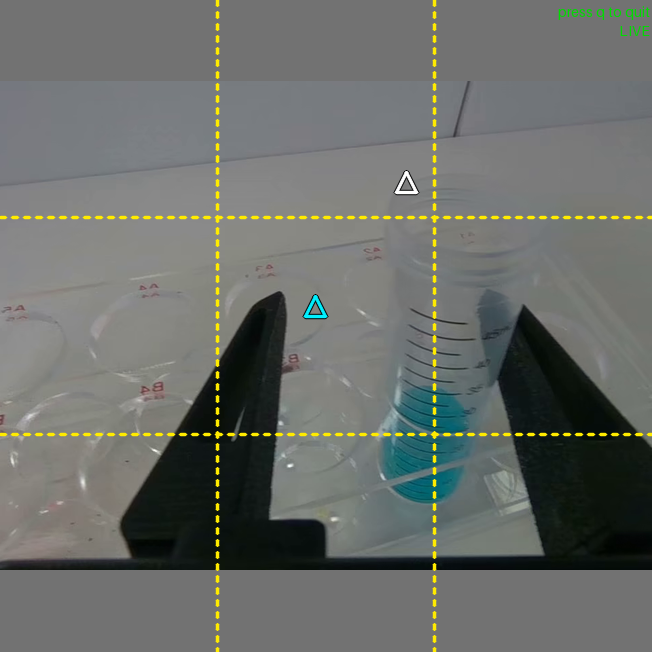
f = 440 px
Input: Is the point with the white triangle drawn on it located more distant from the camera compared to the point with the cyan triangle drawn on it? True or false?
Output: True
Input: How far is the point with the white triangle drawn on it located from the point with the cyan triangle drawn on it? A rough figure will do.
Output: Around 13 centimeters
